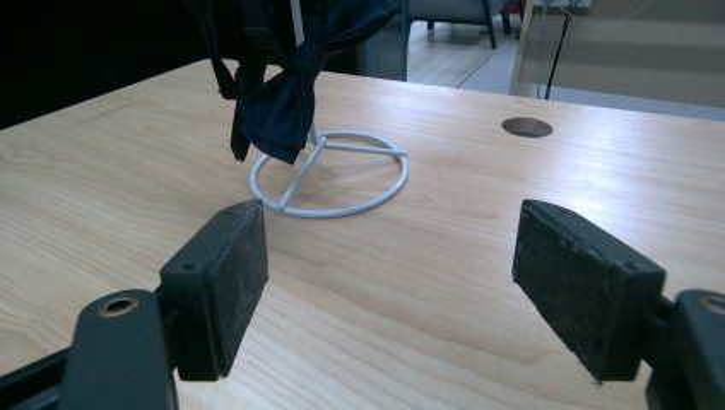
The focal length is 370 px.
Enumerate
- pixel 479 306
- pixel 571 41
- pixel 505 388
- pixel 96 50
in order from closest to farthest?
pixel 505 388, pixel 479 306, pixel 96 50, pixel 571 41

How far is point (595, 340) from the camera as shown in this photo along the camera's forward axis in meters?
0.074

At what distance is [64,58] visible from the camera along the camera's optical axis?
1.001 meters

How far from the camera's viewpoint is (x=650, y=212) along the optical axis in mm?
261

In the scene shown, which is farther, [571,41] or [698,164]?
[571,41]

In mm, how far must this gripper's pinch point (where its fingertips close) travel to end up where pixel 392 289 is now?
113

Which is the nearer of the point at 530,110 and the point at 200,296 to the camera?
the point at 200,296

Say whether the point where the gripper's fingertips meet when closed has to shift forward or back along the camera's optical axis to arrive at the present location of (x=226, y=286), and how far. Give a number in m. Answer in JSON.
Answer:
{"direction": "back", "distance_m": 0.037}

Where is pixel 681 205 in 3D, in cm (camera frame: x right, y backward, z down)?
(23.0, -26.4, 0.0)

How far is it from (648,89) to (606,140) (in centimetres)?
117.0

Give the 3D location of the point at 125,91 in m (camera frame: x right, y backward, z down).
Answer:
(-0.342, -0.536, -0.167)

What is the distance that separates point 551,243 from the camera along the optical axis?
0.284 ft

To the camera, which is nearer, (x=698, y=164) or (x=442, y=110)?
(x=698, y=164)

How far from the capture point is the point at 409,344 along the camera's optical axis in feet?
0.620

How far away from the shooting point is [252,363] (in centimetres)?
18.4

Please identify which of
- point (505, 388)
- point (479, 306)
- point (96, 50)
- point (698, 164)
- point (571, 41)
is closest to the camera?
point (505, 388)

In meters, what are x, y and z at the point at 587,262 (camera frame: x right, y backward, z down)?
(0.046, -0.075, 0.011)

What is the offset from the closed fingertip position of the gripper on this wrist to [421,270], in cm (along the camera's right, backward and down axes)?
(2.8, -11.6, 3.2)

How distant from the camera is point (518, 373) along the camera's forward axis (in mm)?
174

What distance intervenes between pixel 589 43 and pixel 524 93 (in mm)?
255

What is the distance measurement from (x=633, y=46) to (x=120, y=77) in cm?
161.6

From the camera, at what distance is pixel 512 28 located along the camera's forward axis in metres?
3.343

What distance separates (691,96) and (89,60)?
1.832 m

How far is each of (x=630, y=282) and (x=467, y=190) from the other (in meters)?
0.230

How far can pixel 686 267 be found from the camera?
22.0cm

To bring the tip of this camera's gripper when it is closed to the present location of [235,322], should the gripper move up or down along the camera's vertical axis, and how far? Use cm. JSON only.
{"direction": "down", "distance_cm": 1.7}

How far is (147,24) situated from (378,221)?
128.5 cm
